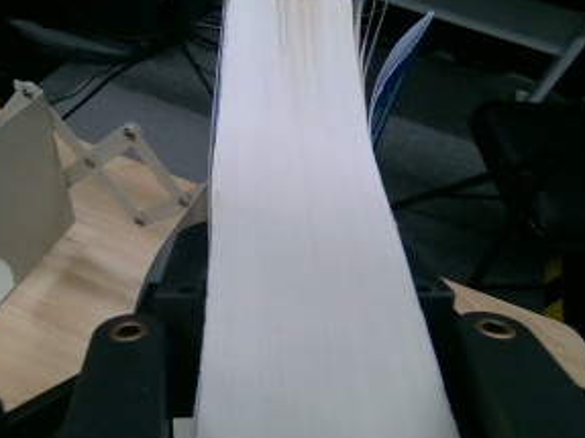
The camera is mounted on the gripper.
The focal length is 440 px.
The depth of the white page block seen at <304, 263> is 8.0cm.
Checking the spot at <365, 359> against the spot at <414, 131>, the farther from the camera turns out to be the spot at <414, 131>.
The 3D distance between the spot at <135, 25> and the white page block seen at <304, 263> comes to 162.3cm.
The estimated distance from the spot at <579, 161> to the spot at <473, 381> is 106.2cm.
Depth-wise, of the spot at <473, 381> and the spot at <567, 198>, the nearer is the spot at <473, 381>.
From the viewpoint of this photo, the spot at <528, 365> is 6.5cm away.
